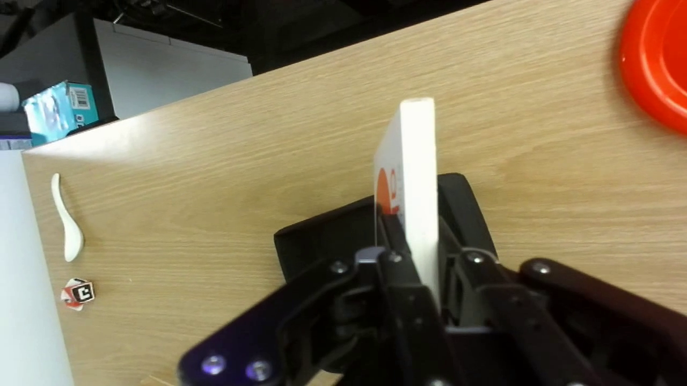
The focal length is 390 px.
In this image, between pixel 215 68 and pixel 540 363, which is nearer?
pixel 540 363

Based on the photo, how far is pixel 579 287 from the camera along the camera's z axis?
0.110 metres

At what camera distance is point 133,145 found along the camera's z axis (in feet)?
1.727

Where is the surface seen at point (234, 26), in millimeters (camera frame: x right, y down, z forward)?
(-340, -530, 1231)

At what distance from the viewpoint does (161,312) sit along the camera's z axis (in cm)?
55.6

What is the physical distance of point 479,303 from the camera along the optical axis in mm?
106

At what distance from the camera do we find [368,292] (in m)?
0.121

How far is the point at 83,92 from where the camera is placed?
2.560 ft

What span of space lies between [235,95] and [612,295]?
0.410 m

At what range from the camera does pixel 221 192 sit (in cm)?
47.1

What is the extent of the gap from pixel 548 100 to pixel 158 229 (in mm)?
483

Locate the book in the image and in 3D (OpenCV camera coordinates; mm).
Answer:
(419, 161), at (29, -13, 152)

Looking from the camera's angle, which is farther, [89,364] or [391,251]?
[89,364]

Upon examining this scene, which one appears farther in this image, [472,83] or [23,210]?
[23,210]

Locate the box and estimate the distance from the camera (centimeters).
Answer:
(322, 235), 40.7 centimeters

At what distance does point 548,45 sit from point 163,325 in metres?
0.569

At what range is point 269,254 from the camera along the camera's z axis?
45.3 centimetres

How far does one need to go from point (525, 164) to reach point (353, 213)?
15.8cm

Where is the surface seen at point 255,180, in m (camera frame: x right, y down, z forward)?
(-0.099, -0.017, 0.446)
